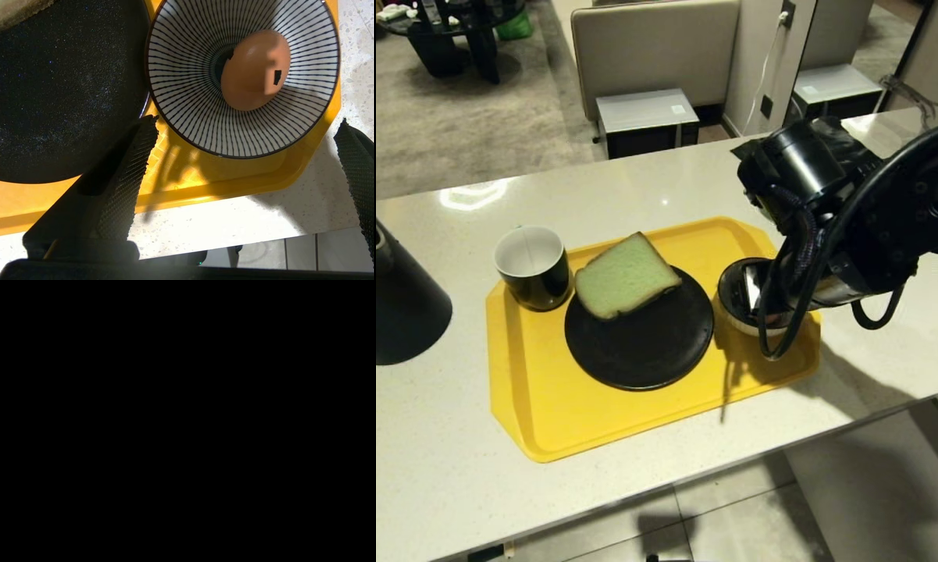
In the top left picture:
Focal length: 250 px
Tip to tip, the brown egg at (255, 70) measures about 5.8 centimeters.
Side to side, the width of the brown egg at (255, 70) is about 4.0 centimeters.
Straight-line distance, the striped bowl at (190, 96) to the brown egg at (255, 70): 4.9 centimeters.
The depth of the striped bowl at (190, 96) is 17.9 centimeters.
